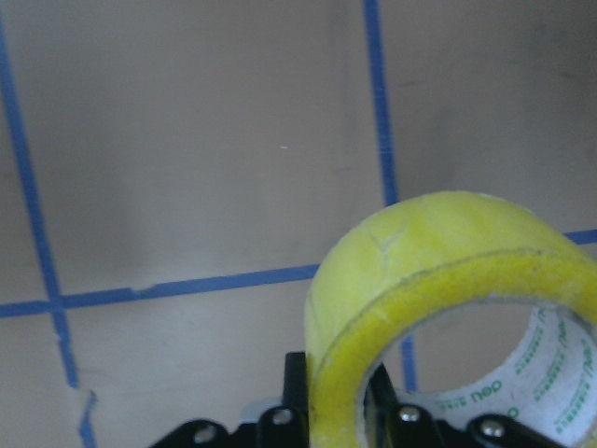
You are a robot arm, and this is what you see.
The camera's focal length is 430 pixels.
what's the gap in depth from point <478, 202> to point <125, 293>
Measure in cm. Reply in plain English. -> Measured from the camera, point <125, 293> sits behind point <478, 202> by 15.5 cm.
Point <215, 104> and point <437, 289>: which of them is farther from the lens? Reply in plain English. -> For point <215, 104> versus point <437, 289>, the deeper object is point <215, 104>.
Quick one: depth of point <14, 281>, in cm? Reply in plain English. -> The scene depth at point <14, 281> is 30.2 cm.
How much is the distance from point <90, 18> to point <14, 281>, in cm? Reply in plain English. -> Straight-line distance, point <90, 18> to point <14, 281>: 18.6 cm.
Work out how far point <437, 289> is from point <478, 202>. Measure in cm. Reply in plain English. -> The estimated distance from point <478, 202> to point <437, 289> is 4.8 cm.
In three-dimensional space, how far apart are point <125, 293> and point <198, 242>, in cm? Reply in plain English. -> The vector from point <125, 293> to point <198, 242> has a length of 6.4 cm.
